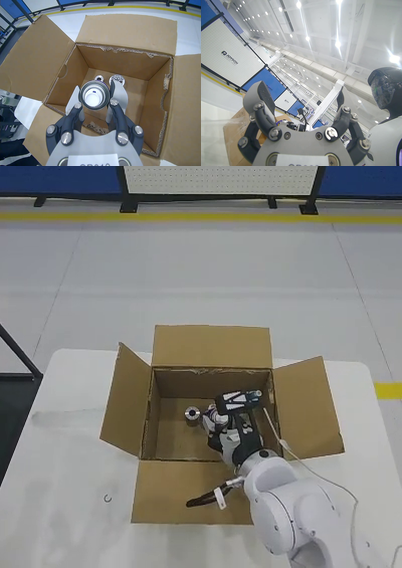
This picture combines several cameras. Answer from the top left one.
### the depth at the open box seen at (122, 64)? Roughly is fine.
Around 29 cm.

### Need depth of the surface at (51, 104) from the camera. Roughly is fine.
Around 24 cm.

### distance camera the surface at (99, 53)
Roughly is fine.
Around 28 cm.

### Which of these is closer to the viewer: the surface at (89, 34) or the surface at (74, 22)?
The surface at (89, 34).

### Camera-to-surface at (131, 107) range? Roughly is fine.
Around 30 cm.

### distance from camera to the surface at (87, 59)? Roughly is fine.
Around 34 cm.

